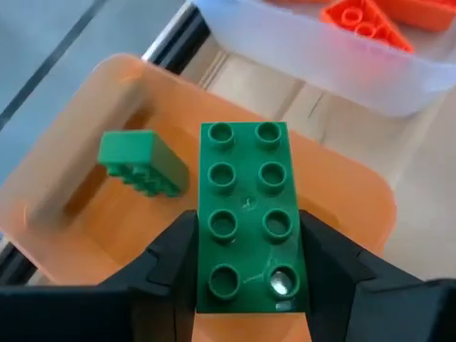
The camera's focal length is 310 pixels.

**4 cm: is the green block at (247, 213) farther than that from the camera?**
Yes.

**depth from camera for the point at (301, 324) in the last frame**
Maybe 17.7 cm.

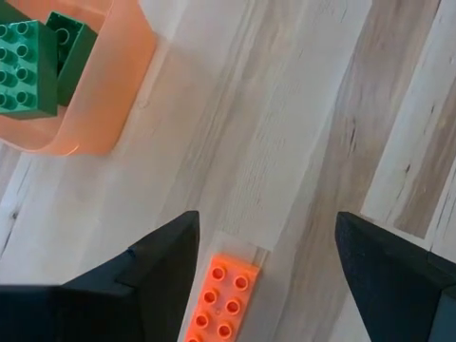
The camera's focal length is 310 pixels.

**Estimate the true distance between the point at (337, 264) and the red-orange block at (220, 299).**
About 8.0 cm, straight-line.

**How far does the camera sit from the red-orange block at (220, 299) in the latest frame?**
I'd say 20.2 cm.

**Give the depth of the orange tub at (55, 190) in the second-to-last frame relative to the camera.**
It's 20.6 cm away.

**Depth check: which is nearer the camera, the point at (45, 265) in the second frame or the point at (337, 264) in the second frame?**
The point at (337, 264) in the second frame is nearer.

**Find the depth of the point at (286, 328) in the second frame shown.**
20.3 cm.

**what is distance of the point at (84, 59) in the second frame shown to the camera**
24.4 cm or so.

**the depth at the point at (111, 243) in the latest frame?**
23.4 cm from the camera.

